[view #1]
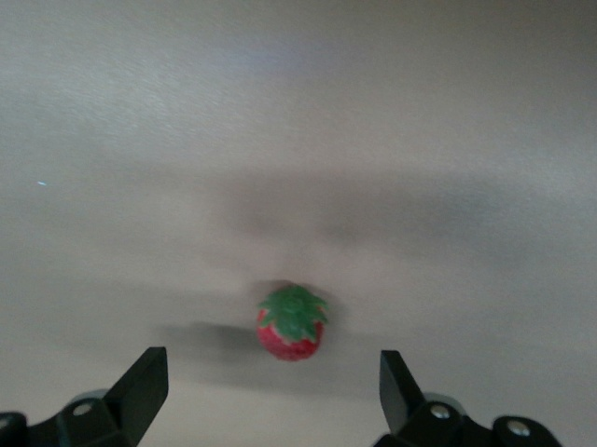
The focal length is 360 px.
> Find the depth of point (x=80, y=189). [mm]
162 millimetres
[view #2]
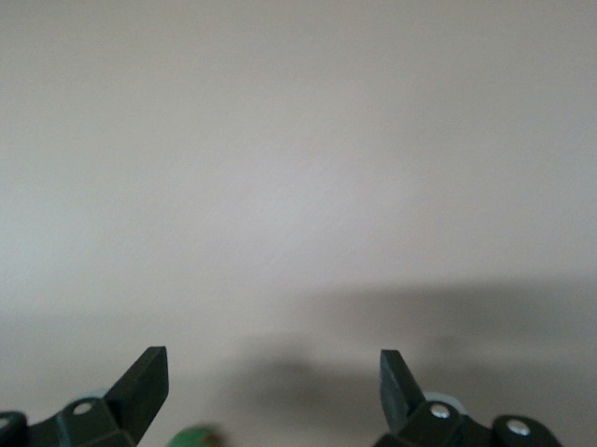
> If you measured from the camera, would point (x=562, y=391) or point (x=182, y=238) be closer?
point (x=562, y=391)
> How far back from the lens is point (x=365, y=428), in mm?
212 millimetres
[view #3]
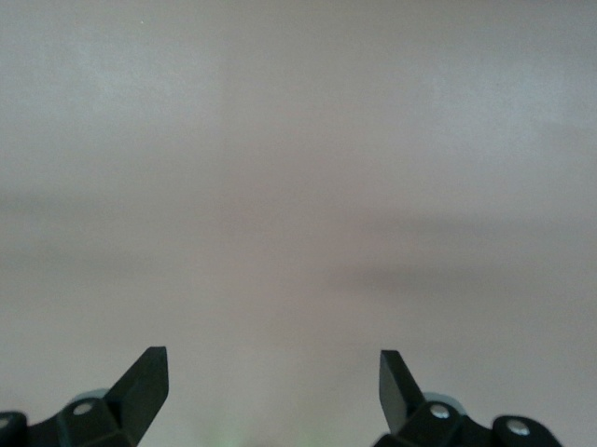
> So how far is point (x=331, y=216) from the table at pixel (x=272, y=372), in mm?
289 millimetres
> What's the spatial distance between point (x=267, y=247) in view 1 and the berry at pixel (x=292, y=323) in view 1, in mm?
37 millimetres
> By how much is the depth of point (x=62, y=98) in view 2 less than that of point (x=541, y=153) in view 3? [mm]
258 millimetres
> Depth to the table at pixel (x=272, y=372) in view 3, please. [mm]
613 millimetres
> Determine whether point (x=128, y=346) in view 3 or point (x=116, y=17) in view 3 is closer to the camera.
point (x=116, y=17) in view 3
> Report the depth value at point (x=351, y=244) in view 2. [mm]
220 millimetres
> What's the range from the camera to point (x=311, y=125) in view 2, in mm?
229 millimetres
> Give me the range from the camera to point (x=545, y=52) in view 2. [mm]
202 millimetres
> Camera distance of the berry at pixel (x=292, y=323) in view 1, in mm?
151 millimetres
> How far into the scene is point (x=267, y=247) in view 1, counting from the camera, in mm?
168 millimetres
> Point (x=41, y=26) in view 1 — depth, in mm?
148 millimetres
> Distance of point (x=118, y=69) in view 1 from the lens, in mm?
151 millimetres
